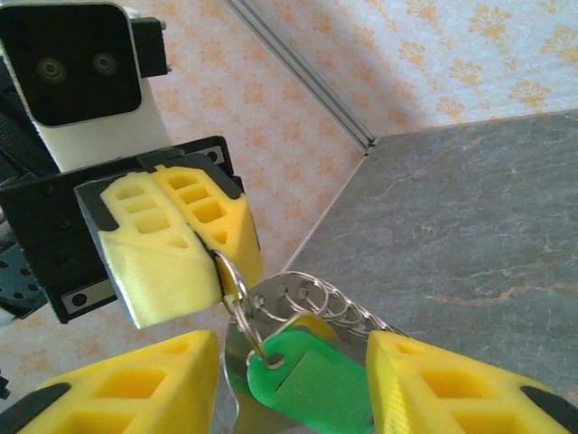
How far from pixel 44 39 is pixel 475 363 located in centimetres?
16.2

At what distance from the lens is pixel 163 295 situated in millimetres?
104

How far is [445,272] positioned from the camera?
1.520 feet

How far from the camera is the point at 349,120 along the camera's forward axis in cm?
85.9

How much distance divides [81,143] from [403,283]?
0.45 meters

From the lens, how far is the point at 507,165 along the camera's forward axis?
0.50 metres

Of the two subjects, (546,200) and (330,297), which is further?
(546,200)

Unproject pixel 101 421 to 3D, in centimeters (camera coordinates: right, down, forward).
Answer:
(-3.2, 3.5, 5.9)

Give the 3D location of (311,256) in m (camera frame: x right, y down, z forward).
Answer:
(0.039, 0.089, 0.742)

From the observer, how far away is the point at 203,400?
8.1 cm

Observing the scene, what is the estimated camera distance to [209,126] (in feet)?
2.50

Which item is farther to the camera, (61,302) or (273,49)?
(273,49)

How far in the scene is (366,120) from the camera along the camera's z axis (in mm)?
849

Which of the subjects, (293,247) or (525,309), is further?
(293,247)

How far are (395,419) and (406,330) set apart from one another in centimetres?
41.7

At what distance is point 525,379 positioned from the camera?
0.218 ft

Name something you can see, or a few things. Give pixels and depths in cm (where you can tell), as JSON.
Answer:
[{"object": "green plastic tag", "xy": [312, 384], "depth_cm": 10.4}, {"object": "keyring", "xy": [231, 282]}]

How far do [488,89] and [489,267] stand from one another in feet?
0.96
